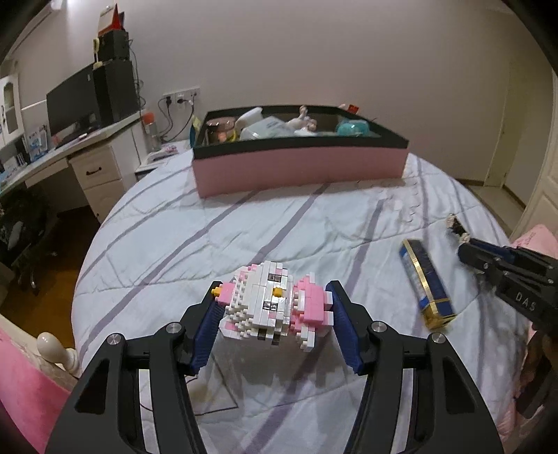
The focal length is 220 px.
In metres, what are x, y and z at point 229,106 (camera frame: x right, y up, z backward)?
(-0.278, 0.776, -1.172)

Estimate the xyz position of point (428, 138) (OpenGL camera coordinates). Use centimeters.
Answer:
(142.2, 83.9, -146.7)

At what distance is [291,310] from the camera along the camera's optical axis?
89 mm

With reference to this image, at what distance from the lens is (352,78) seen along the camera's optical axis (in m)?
1.125

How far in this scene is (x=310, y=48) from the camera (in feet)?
3.180

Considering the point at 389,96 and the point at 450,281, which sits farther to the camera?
the point at 389,96

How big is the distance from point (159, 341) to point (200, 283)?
7.8 cm

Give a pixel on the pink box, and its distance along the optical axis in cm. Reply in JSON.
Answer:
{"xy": [299, 163], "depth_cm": 22.8}

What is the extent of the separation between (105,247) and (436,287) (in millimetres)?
288

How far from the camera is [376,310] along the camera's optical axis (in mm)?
123

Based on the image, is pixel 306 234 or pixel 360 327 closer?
pixel 360 327

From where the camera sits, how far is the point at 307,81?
112.3 centimetres

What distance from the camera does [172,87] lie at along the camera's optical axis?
100.7cm

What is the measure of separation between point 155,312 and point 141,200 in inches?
6.28

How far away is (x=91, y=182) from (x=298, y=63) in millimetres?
1362

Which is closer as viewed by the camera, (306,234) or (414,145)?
(306,234)

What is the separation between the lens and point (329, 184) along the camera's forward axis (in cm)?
24.6

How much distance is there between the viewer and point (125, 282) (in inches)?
5.37
